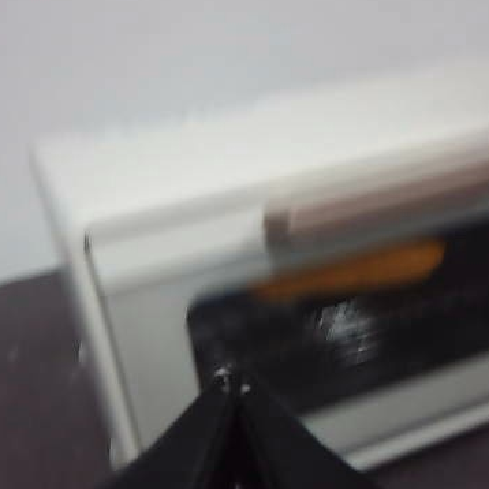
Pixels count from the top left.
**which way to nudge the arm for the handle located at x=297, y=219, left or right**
right

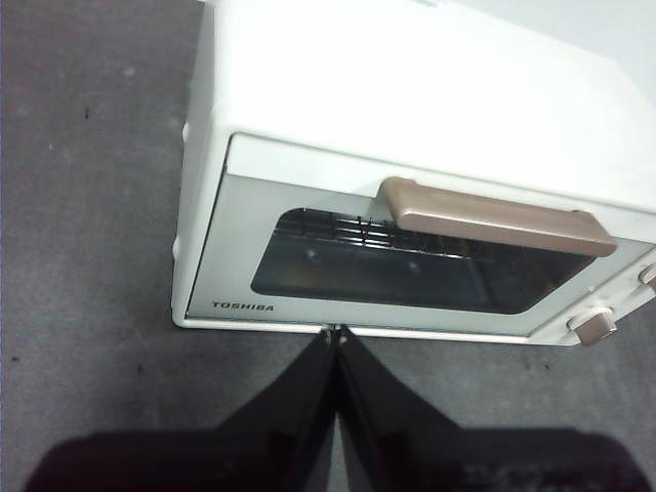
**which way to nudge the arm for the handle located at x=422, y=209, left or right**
right

